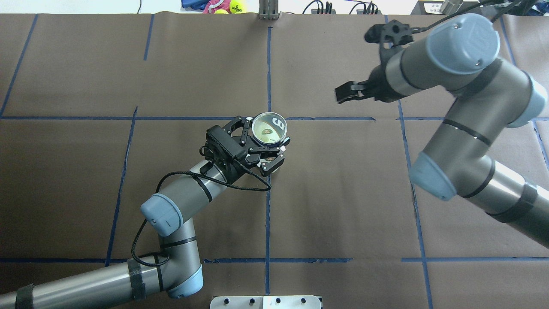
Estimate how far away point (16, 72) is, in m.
0.94
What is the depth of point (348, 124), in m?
0.89
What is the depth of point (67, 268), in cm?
74.0
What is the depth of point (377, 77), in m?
0.55
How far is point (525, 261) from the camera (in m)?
0.76
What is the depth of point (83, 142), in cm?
86.0
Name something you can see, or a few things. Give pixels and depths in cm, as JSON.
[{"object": "yellow tennis ball on desk", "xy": [236, 6], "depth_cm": 111.9}, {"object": "blue cloth", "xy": [201, 4], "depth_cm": 117.5}, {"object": "aluminium frame post", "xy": [268, 10], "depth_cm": 99.4}, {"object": "pink cloth", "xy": [225, 5], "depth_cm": 114.8}]
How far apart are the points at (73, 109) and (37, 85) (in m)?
0.16
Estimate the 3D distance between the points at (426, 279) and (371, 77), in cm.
52.3
